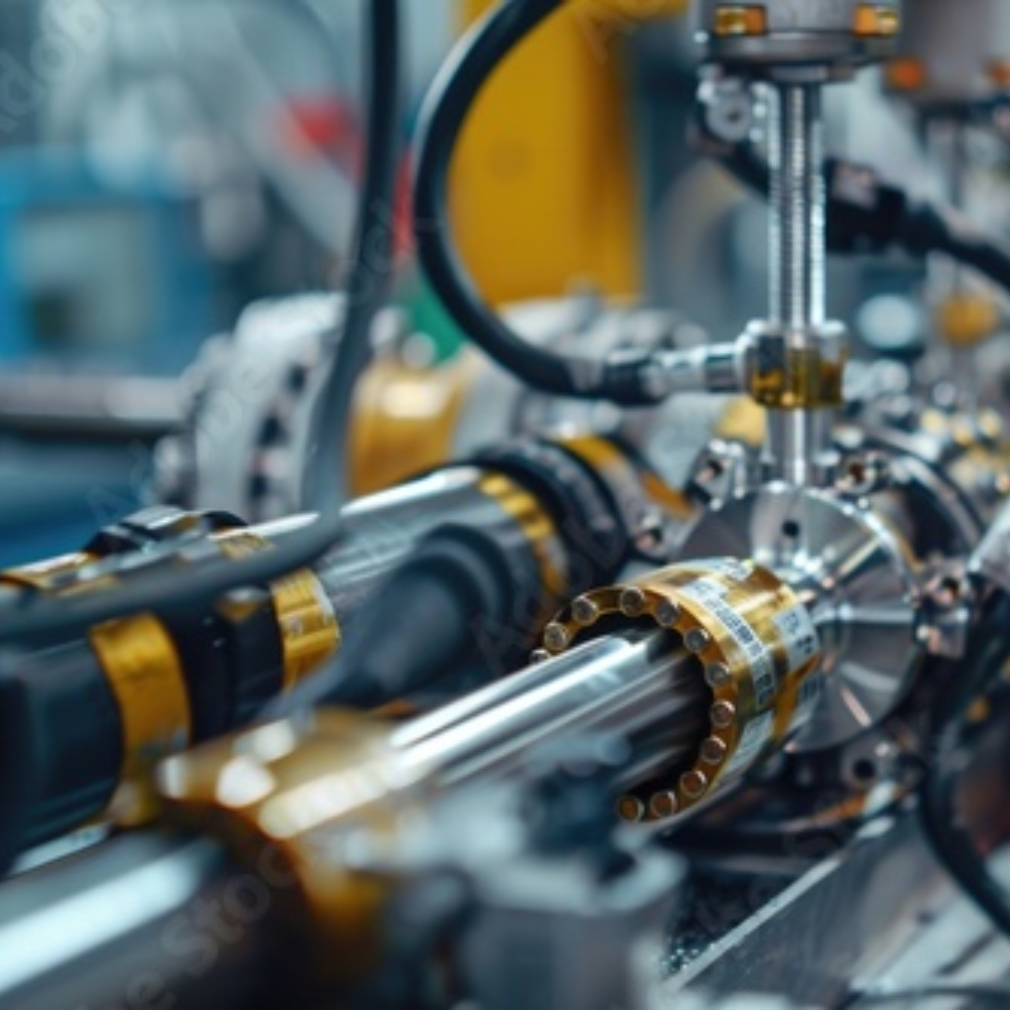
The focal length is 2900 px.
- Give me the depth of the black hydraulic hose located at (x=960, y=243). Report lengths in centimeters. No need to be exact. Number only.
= 122
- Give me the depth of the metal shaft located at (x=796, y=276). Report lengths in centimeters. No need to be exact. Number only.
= 110
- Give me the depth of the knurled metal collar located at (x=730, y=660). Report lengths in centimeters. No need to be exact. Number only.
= 95
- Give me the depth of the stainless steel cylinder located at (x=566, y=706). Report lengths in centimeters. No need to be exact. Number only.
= 89
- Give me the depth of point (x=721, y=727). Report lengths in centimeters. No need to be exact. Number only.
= 95
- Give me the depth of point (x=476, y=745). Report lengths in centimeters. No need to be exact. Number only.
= 84
